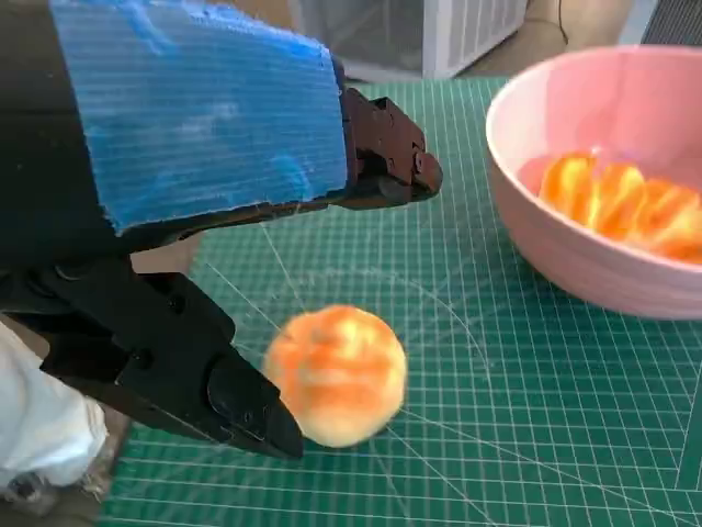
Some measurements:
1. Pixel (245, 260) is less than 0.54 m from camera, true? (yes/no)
yes
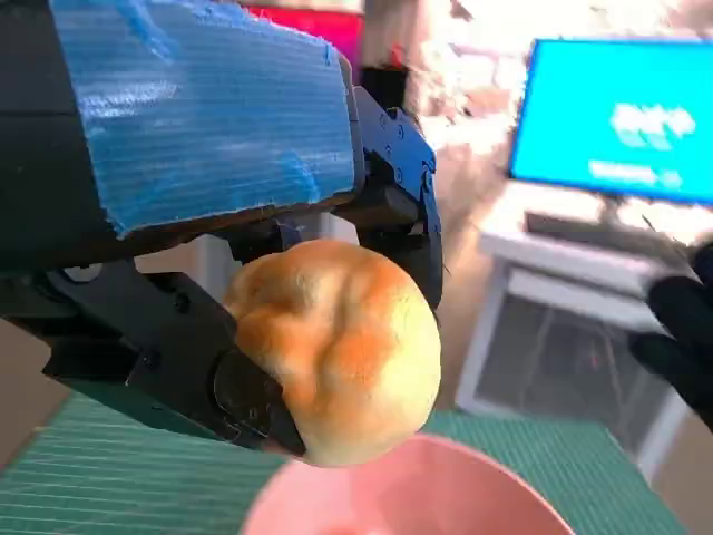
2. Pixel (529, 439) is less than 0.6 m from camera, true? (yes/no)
yes
